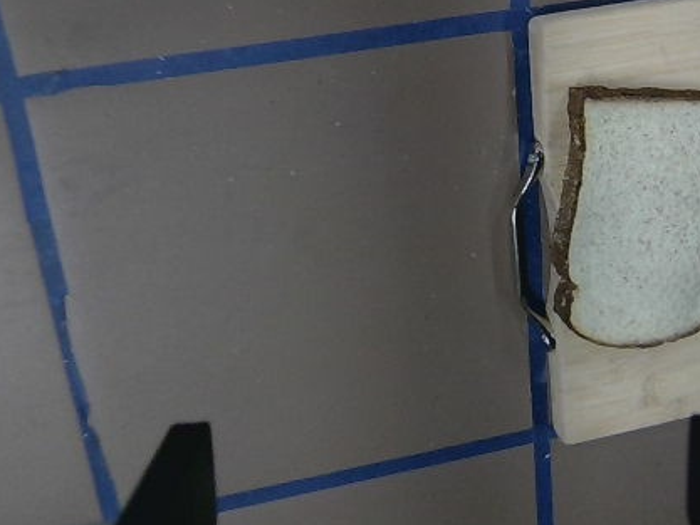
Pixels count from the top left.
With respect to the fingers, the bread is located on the right.
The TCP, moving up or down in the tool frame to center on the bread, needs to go 2.8 centimeters up.
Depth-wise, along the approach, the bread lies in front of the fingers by 22.9 centimeters.
